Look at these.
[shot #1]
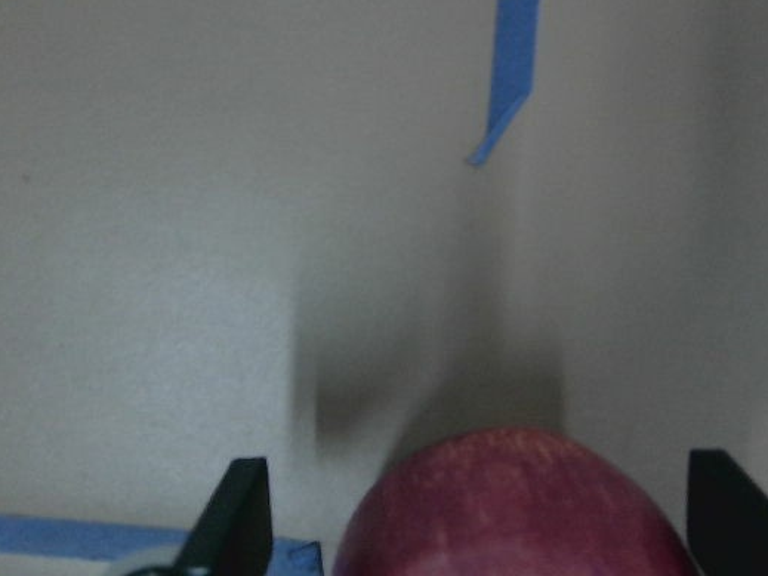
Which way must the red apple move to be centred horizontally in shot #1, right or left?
left

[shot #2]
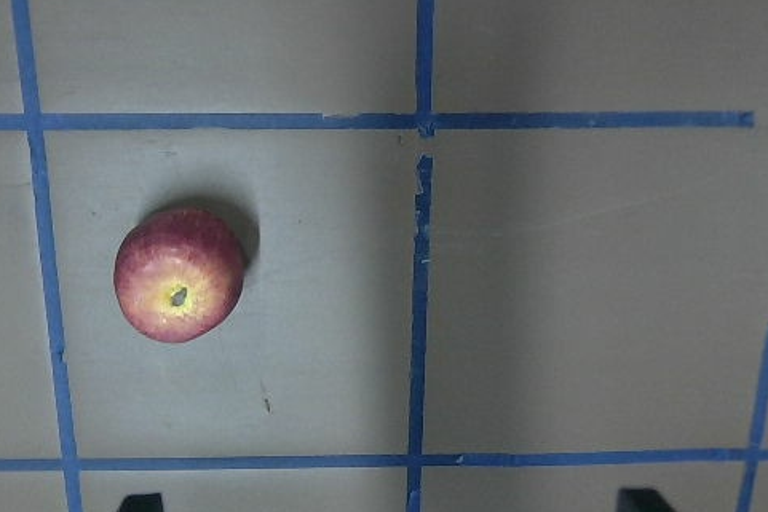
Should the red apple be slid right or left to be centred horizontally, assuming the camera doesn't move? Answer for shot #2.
right

